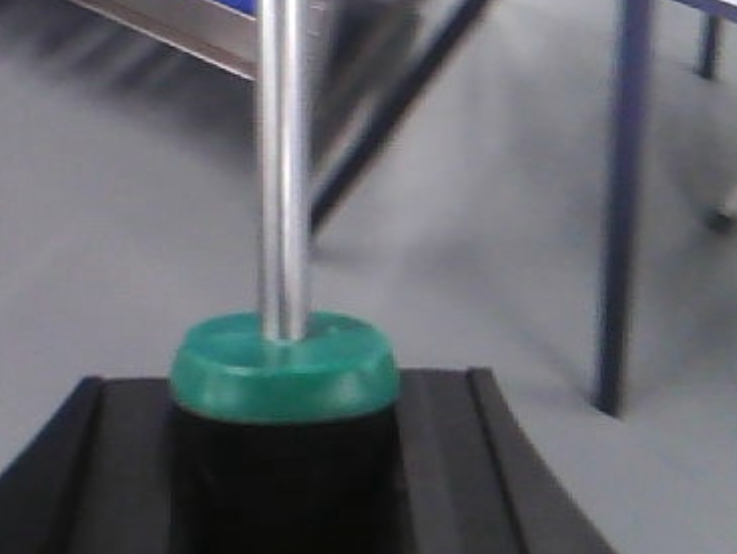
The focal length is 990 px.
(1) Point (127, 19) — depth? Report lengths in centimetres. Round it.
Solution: About 149 centimetres.
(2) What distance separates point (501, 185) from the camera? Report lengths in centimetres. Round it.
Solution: 183 centimetres or so.
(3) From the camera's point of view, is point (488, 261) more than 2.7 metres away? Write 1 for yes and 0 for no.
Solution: 0
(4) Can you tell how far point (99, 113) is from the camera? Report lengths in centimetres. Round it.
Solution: It's roughly 174 centimetres from the lens.
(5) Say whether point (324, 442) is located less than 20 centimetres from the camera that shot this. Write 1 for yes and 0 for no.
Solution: 1
